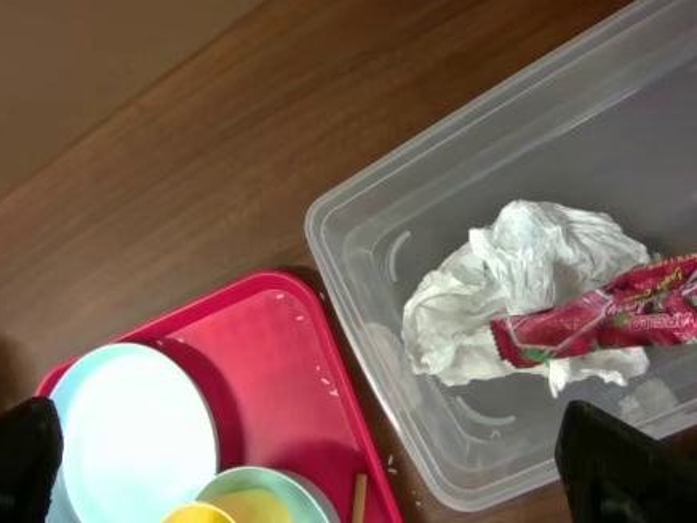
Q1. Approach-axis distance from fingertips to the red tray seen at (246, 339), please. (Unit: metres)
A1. 0.274

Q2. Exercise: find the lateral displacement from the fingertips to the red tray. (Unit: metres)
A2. 0.052 left

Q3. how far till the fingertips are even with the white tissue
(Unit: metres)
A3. 0.218

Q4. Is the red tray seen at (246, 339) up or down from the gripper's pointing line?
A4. down

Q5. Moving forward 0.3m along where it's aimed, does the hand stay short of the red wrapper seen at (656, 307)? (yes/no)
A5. no

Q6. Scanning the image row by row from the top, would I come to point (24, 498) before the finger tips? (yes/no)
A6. no

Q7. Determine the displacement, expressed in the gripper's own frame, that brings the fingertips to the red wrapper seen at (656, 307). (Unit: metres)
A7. 0.199 right, 0.091 down, 0.181 forward

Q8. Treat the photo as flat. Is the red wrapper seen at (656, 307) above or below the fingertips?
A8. above

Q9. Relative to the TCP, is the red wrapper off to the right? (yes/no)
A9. yes

